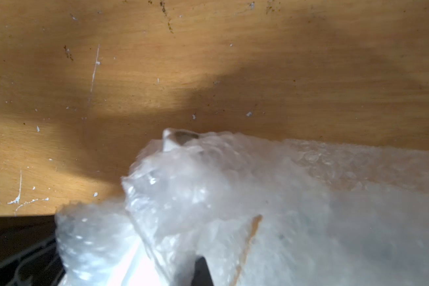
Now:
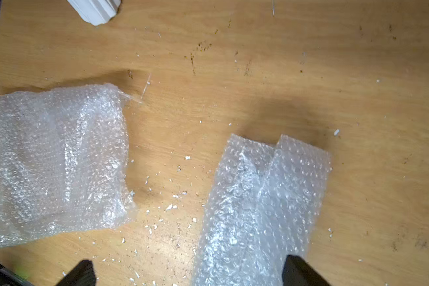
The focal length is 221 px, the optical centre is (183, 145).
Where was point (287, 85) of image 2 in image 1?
[363, 14]
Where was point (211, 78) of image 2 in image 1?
[202, 32]
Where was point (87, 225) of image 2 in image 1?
out of view
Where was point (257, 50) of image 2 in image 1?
out of view
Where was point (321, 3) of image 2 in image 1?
out of view
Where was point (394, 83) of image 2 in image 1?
out of view
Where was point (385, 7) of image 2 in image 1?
out of view
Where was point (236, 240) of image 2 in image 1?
out of view
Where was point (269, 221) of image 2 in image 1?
out of view
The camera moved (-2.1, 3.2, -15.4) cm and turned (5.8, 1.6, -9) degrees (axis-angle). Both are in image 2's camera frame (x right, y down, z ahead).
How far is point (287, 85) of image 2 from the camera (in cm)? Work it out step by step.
In image 1: (363, 14)
Lens distortion: small, but non-square pixels can throw off triangulation
Depth by eye: about 31.0 cm
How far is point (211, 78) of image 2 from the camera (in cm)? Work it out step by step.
In image 1: (202, 32)
Lens distortion: small, but non-square pixels can throw off triangulation
Depth by eye: about 34.7 cm
